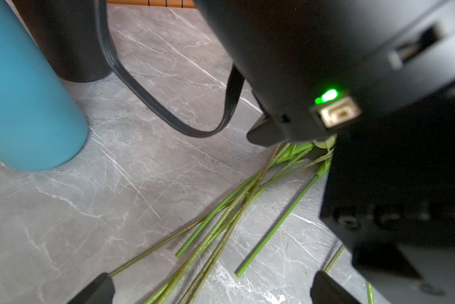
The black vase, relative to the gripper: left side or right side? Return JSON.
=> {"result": "left"}
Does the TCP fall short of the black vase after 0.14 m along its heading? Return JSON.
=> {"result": true}
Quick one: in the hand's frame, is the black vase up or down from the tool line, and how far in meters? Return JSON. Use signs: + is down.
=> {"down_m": -0.13}
